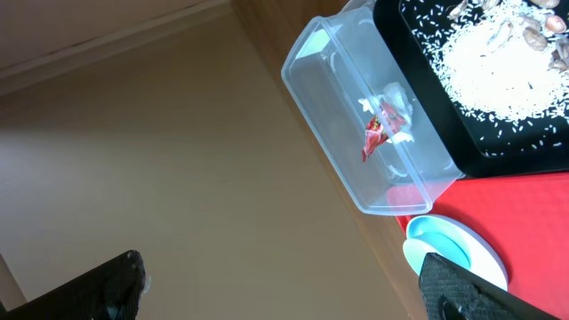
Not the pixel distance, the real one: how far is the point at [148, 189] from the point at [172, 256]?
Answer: Approx. 0.165 m.
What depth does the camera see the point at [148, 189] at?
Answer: Approx. 0.670 m.
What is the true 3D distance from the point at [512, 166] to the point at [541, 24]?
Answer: Approx. 0.164 m.
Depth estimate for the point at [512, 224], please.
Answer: Approx. 0.404 m.
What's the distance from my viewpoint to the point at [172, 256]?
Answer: Approx. 0.666 m.
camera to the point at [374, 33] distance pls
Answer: Approx. 0.419 m.
